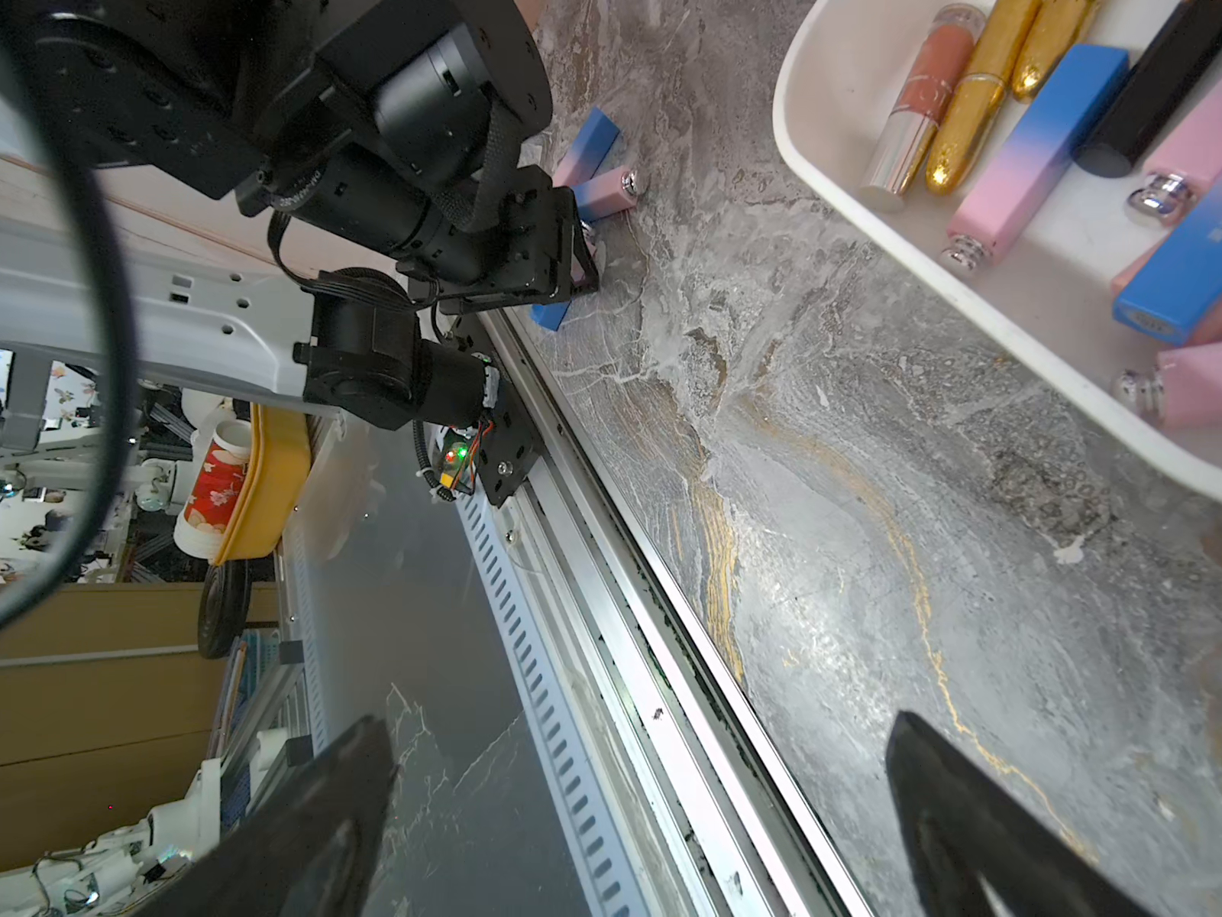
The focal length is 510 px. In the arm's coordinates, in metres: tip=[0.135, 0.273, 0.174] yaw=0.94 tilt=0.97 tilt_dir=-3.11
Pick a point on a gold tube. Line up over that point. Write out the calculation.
Gold tube: at (979, 97)
Where the gripper would land: (909, 664)
Gap right in the image ≈ 0.056 m
Gap up in the image ≈ 0.212 m
Image right, in the arm's axes = (cos(yaw), sin(yaw)) = (cos(0.94), sin(0.94)) = (0.590, 0.808)
Image up, in the arm's axes = (-sin(yaw), cos(yaw)) = (-0.808, 0.590)
Move = gap right * image right + gap up * image up = 0.056 * (0.590, 0.808) + 0.212 * (-0.808, 0.590) = (-0.138, 0.170) m
Target = tip + move = (0.135, 0.273) + (-0.138, 0.170) = (-0.003, 0.443) m
Distance to move = sqrt((-0.138)^2 + 0.170^2) = 0.219 m
Lined up already (within 0.02 m)? 0.219 >= 0.02, so no
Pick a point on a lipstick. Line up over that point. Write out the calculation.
Lipstick: at (1188, 43)
Where the gripper would land: (909, 664)
Gap right in the image ≈ 0.113 m
Gap up in the image ≈ 0.195 m
Image right, in the arm's axes = (cos(yaw), sin(yaw)) = (cos(0.94), sin(0.94)) = (0.590, 0.808)
Image up, in the arm's axes = (-sin(yaw), cos(yaw)) = (-0.808, 0.590)
Move = gap right * image right + gap up * image up = 0.113 * (0.590, 0.808) + 0.195 * (-0.808, 0.590) = (-0.091, 0.206) m
Target = tip + move = (0.135, 0.273) + (-0.091, 0.206) = (0.044, 0.479) m
Distance to move = sqrt((-0.091)^2 + 0.206^2) = 0.225 m
Lined up already (within 0.02 m)? 0.225 >= 0.02, so no
